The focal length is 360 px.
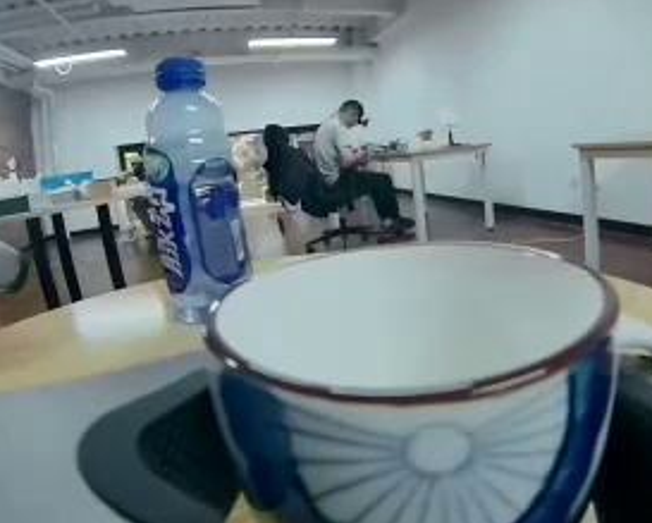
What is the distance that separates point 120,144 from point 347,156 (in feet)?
13.20

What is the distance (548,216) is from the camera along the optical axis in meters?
2.68

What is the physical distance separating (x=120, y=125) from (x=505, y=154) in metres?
5.16

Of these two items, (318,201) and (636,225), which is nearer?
(636,225)

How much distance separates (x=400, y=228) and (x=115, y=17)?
3.86m

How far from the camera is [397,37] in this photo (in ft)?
13.70

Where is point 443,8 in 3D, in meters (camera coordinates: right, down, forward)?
(1.171, -2.731, 3.134)

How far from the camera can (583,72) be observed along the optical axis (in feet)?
6.17

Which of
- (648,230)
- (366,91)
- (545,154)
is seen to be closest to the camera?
(648,230)

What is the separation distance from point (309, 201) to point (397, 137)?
8.905ft

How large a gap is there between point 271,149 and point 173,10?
2.52 metres

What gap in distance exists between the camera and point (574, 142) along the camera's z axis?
85.84 inches

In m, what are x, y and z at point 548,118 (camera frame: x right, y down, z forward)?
(1.753, -1.106, 2.348)

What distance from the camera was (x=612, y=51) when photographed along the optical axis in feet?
5.26

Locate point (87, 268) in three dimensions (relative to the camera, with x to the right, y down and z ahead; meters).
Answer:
(-2.417, 0.157, 3.568)

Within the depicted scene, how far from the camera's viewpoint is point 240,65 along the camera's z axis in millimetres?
4676

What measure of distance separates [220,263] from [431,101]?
4281 millimetres

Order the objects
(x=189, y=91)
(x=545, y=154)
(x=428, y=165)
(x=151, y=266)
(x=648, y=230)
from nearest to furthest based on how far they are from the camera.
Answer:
(x=189, y=91), (x=648, y=230), (x=545, y=154), (x=151, y=266), (x=428, y=165)

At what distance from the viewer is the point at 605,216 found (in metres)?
2.10

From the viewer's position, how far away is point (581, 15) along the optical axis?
1.71 m

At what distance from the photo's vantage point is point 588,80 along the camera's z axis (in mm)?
1871

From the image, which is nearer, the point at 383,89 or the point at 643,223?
the point at 643,223

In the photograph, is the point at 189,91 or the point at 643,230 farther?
the point at 643,230
